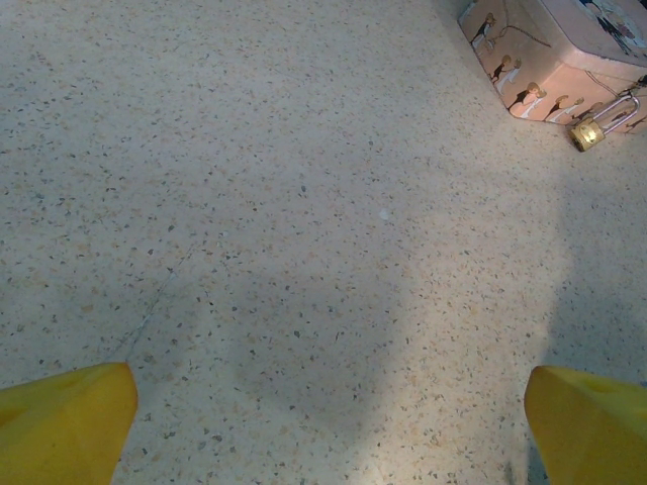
For pixel column 128, row 160 versus pixel column 384, row 22, closer to the camera is pixel column 128, row 160.
The camera depth at pixel column 350, row 387 is 0.224 m.
Given pixel column 320, row 351 and pixel column 80, row 20, the farther one from the lens is pixel column 80, row 20.
The distance between the lens and pixel column 319, row 315 is 0.238 m.
Taking depth into account, pixel column 80, row 20 and pixel column 320, row 351 are 0.292 m apart.
